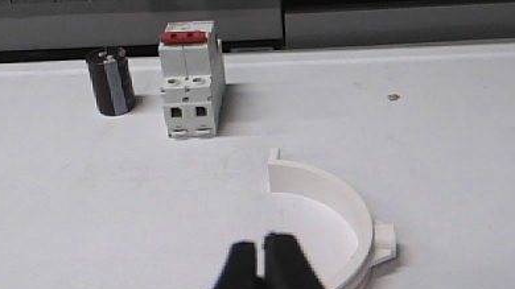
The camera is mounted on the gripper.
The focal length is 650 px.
> Next: overall length of the white breaker at pixel column 192, row 83.
About 8.4 cm, I think.
> Tell me how far into the scene the white breaker at pixel column 192, row 83 sits, measured from the camera.
Close to 45.0 cm.
> Distance of the dark cylinder at pixel column 112, row 83 from the lens?
Roughly 49.1 cm from the viewpoint.
